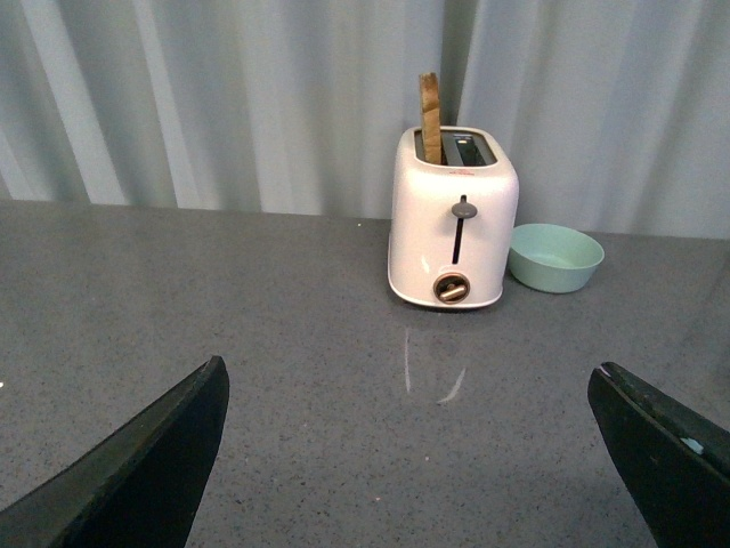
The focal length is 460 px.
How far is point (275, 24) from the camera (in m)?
0.593
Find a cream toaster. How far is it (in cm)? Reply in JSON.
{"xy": [454, 208], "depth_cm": 43.1}
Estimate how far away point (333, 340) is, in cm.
48.5
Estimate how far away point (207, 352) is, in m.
0.465
